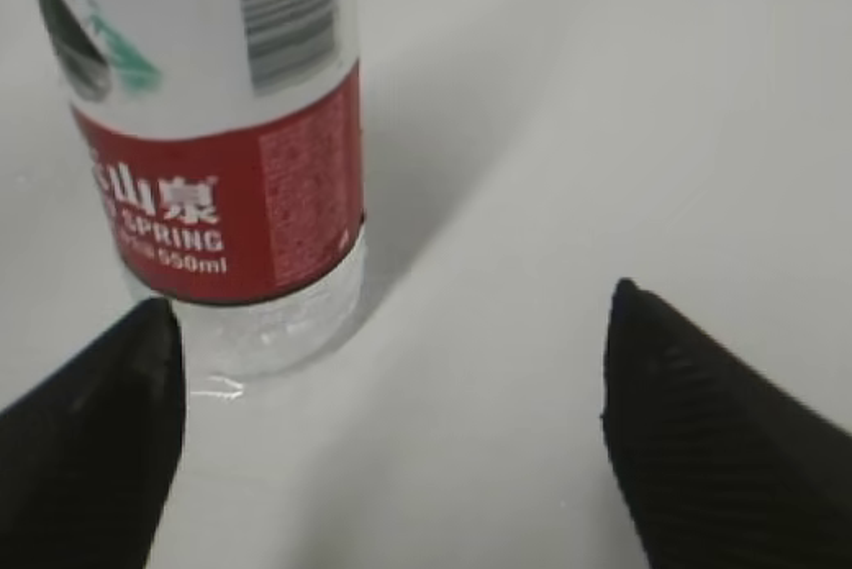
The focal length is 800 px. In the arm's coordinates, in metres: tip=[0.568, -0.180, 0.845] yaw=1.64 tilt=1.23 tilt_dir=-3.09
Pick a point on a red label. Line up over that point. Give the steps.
Red label: pixel (228, 200)
Going straight down, the gripper lands at: (367, 553)
Offset right in the picture ≈ -0.032 m
Offset up in the picture ≈ 0.047 m
Picture right, in the arm's axes = (cos(yaw), sin(yaw)) = (cos(1.64), sin(1.64)) = (-0.069, 0.998)
Picture up, in the arm's axes = (-sin(yaw), cos(yaw)) = (-0.998, -0.069)
Move = offset right · picture right + offset up · picture up = -0.032 · (-0.069, 0.998) + 0.047 · (-0.998, -0.069) = (-0.045, -0.035) m
Target = tip + move = (0.568, -0.180) + (-0.045, -0.035) = (0.523, -0.215) m
Distance to move = √((-0.045)² + (-0.035)²) = 0.057 m
Lined up to begin with (within 0.02 m)? 0.057 ≥ 0.02, so no
